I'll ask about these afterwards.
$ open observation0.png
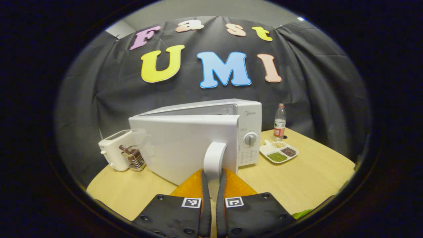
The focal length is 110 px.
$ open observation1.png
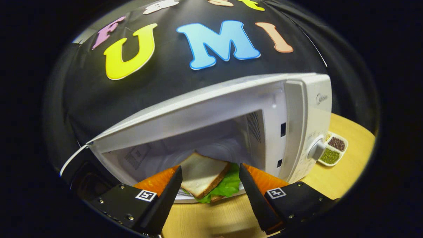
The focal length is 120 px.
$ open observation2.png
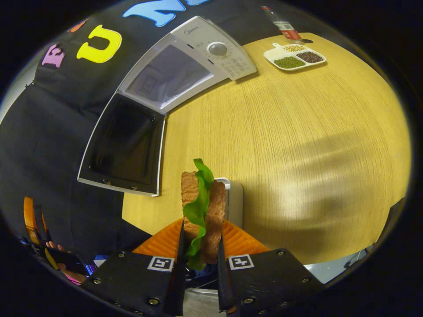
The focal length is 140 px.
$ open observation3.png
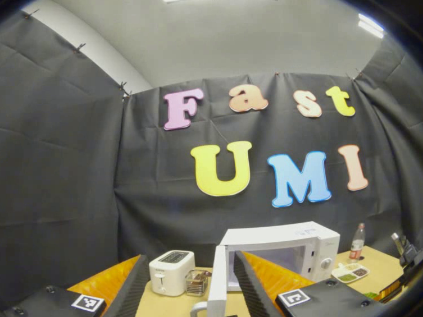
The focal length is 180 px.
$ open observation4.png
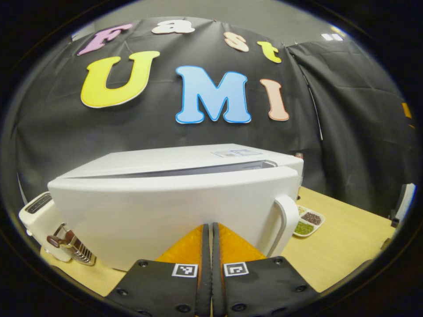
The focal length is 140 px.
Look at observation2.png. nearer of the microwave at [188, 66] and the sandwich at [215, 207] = sandwich
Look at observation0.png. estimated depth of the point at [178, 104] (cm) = 67
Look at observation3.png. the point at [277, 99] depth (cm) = 116
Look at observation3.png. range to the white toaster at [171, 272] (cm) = 52
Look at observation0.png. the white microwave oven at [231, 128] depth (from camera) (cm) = 13
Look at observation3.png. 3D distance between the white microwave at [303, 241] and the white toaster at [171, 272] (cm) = 49
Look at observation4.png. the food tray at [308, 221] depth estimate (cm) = 36
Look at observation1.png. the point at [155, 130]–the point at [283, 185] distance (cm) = 15
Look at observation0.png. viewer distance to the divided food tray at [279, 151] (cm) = 42
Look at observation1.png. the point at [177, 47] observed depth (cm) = 37
